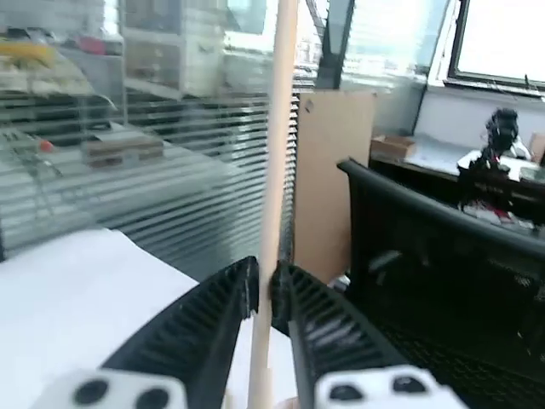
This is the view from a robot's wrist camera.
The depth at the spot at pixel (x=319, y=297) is 4.3 in.
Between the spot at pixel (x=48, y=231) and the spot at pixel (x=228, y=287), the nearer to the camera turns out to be the spot at pixel (x=228, y=287).
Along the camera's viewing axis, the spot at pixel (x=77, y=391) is 2.8 in out.
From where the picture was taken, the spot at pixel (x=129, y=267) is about 22.9 in away.
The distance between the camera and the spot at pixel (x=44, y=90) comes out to 23.0 in.
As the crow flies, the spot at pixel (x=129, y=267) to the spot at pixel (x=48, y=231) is 6.9 in.
